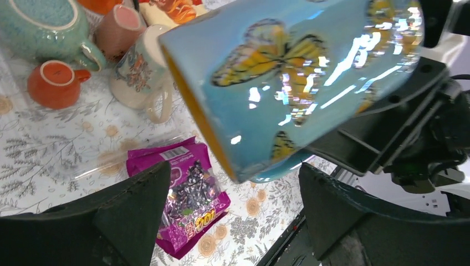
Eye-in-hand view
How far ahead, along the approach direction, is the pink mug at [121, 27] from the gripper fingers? 288 millimetres
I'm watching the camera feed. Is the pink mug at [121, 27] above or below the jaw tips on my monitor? above
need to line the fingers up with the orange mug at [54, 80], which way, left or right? left
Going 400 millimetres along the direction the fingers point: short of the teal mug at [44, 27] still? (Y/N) N
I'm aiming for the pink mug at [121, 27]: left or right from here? left
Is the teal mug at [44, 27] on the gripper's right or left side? left
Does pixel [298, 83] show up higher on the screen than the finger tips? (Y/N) Y
